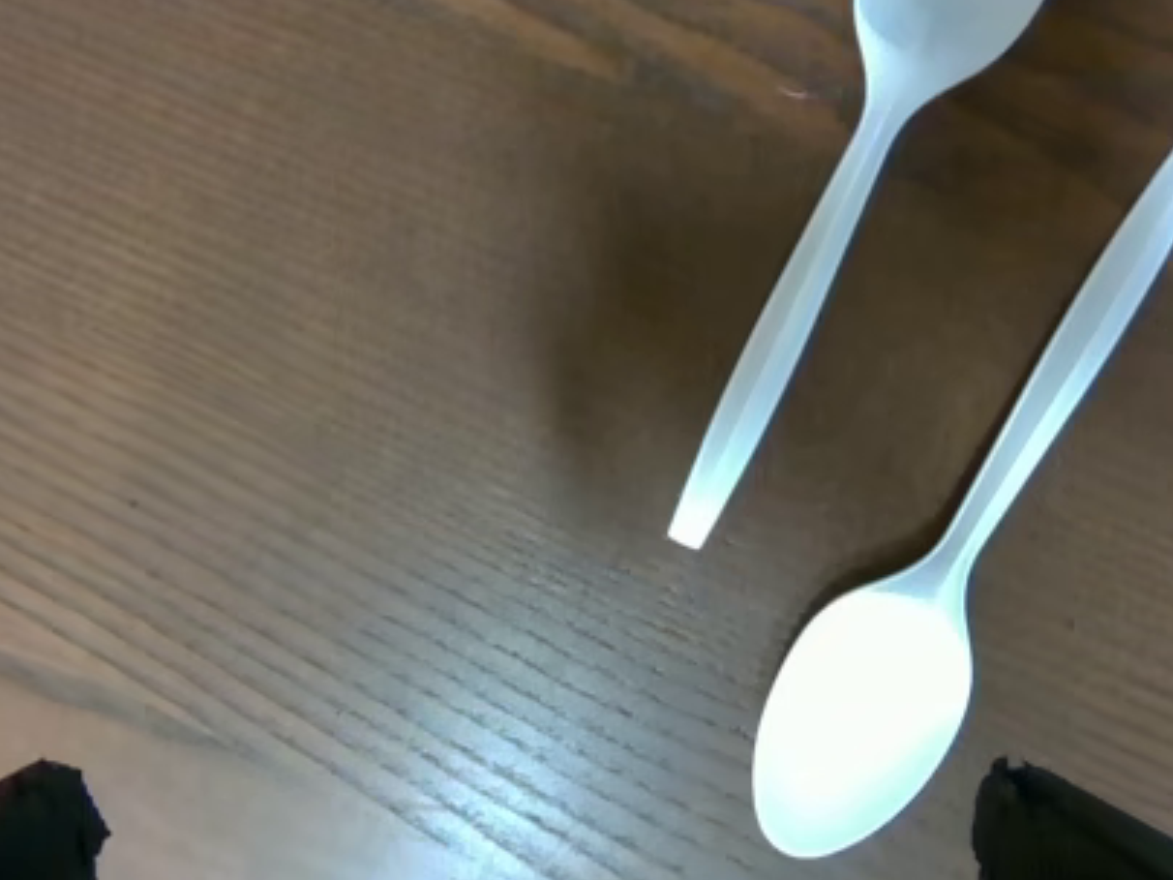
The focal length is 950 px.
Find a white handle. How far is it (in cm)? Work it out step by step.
Location: (791, 312)
Opposite edges: (682, 540), (890, 106)
Size in the image = sqrt((890 - 682)**2 + (540 - 106)**2) = 481 px
Actual size ~ 10.3 cm
Distance from the camera = focal length * actual size / size in the image = 950 * 10.3 / 481 = 20.3 cm
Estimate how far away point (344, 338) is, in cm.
22.5
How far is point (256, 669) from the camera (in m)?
0.231
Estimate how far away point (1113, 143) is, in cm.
19.4
